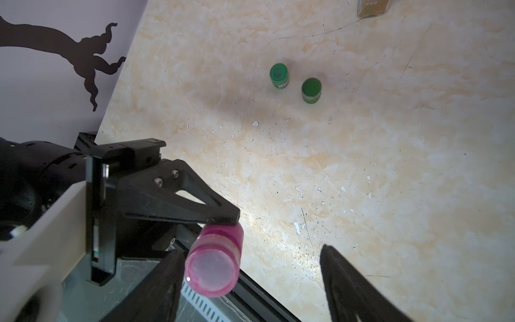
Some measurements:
To narrow the gripper's gap from the magenta paint jar @ (212, 267), is a move to the left or to the right needed?
(A) left (B) right
A
Would carrying the magenta paint jar @ (212, 267) to the green jar @ (279, 75) move it farther from the camera or closer to the camera?
(A) closer (B) farther
B
Horizontally, is the green jar @ (279, 75) to the left or right of the gripper in the frame?
(A) left (B) right
B
